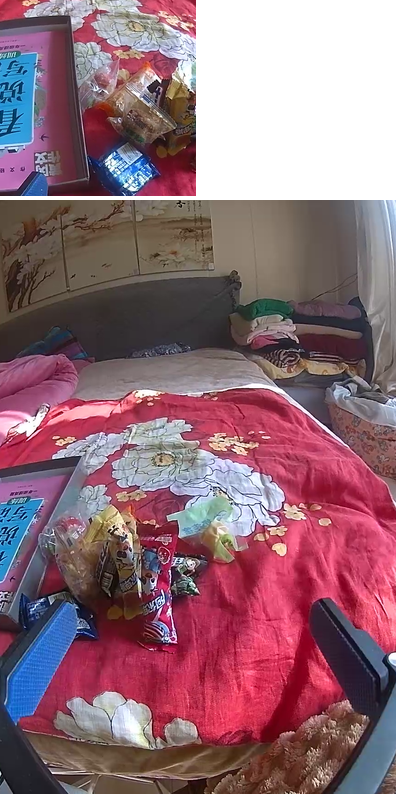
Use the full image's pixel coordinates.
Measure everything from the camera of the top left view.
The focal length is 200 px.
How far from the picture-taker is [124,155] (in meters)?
0.208

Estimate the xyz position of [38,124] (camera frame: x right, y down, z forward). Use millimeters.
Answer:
(-74, 31, 246)

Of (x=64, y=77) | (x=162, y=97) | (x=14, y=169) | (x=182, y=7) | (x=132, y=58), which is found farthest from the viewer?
(x=182, y=7)

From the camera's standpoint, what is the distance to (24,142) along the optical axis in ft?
0.751

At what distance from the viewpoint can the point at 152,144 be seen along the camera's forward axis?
24.6cm

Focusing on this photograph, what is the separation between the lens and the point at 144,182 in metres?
0.191

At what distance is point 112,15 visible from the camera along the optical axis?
0.427 metres

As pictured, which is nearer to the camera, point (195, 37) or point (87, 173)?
point (87, 173)

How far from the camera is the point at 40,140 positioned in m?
0.233

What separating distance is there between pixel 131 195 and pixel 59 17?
0.321m

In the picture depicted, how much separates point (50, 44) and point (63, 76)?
8.2 centimetres

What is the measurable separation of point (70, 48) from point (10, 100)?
122mm

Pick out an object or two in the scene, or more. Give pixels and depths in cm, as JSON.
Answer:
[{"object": "blue packet", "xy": [124, 170], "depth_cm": 19.5}, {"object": "shallow box", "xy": [57, 103], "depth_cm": 26.7}]

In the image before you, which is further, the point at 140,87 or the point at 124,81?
the point at 124,81

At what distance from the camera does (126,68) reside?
0.312 metres

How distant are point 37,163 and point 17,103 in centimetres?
9.0

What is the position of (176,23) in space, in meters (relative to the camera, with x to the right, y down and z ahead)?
(0.175, -0.177, 0.431)

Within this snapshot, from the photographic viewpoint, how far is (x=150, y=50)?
34.2 cm
